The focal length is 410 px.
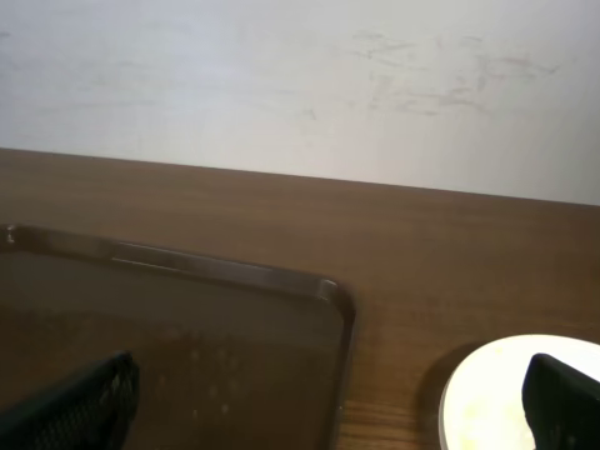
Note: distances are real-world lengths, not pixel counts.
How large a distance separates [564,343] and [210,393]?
0.872ft

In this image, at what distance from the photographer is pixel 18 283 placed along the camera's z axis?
391 millimetres

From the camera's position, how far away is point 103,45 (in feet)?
1.92

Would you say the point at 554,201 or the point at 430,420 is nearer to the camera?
the point at 430,420

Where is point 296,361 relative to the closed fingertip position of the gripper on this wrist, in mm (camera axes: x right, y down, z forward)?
(-9, 71, 219)

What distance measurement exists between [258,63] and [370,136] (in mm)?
187

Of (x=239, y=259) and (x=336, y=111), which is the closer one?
(x=239, y=259)

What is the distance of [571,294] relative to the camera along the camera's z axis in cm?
39.1

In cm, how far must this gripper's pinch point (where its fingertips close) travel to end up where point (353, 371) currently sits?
22.8

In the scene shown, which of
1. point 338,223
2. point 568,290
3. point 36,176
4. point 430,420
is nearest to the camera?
point 430,420

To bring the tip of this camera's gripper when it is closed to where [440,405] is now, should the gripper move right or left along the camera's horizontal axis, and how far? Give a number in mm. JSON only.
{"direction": "right", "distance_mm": 85}

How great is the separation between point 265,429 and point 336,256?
0.702 feet

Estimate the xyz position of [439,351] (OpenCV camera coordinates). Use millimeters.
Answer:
(114, 104, 325)

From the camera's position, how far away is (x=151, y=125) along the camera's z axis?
63.2cm

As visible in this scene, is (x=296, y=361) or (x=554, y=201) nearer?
(x=296, y=361)

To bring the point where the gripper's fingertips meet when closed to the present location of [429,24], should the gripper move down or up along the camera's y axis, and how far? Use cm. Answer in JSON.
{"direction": "up", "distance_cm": 28.8}

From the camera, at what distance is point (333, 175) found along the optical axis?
0.62 m

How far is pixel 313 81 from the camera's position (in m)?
0.56

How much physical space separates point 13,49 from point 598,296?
815 millimetres

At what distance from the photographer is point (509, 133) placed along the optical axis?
0.55m

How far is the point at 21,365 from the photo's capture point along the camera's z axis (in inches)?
12.12

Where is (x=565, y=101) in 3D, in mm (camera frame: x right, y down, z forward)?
(355, -165, 513)

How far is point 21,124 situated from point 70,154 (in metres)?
0.08

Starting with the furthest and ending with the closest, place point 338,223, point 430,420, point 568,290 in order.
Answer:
point 338,223 > point 568,290 > point 430,420

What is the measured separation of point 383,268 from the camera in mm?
426

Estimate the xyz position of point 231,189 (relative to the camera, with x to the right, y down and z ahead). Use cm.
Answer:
(-9.6, -5.1, 58.7)

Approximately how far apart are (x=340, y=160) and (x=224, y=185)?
0.576ft
